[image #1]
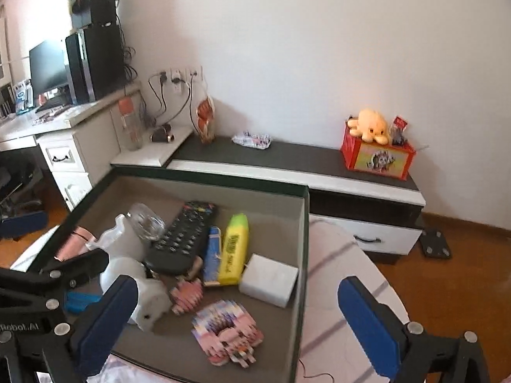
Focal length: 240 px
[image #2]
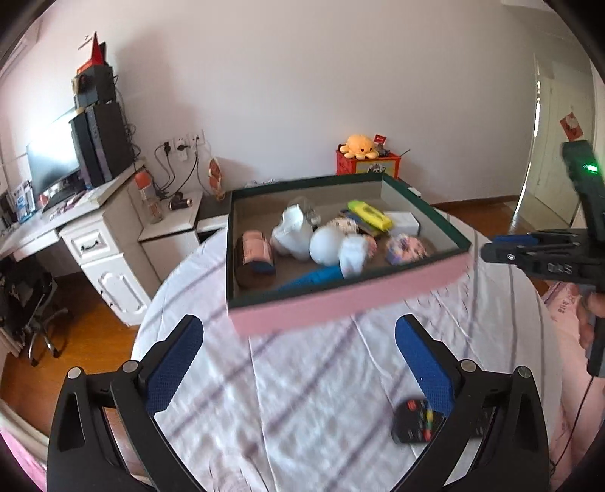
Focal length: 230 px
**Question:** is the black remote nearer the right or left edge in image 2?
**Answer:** right

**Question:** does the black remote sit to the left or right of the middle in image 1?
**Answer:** left

